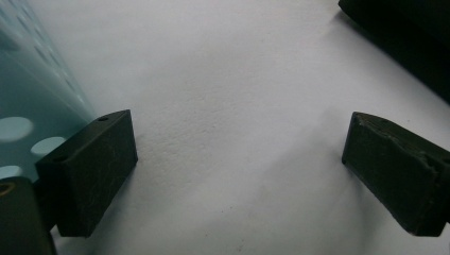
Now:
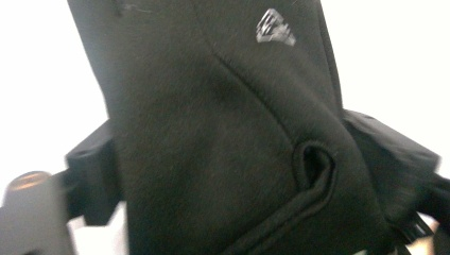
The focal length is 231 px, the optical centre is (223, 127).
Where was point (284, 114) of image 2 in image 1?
out of view
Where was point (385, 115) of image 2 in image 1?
out of view
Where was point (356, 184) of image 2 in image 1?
out of view
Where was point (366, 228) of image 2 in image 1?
out of view
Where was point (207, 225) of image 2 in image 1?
out of view
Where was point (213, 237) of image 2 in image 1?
out of view
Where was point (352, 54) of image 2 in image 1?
out of view
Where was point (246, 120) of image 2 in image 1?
out of view
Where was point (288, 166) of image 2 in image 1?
out of view
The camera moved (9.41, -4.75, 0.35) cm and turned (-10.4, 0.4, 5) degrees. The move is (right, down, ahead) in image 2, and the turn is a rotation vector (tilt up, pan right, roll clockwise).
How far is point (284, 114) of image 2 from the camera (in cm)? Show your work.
Same point in image 1: out of view, so can't triangulate
Depth: about 7.5 cm
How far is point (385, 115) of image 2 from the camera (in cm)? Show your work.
Same point in image 1: out of view, so can't triangulate
Depth: about 10.7 cm
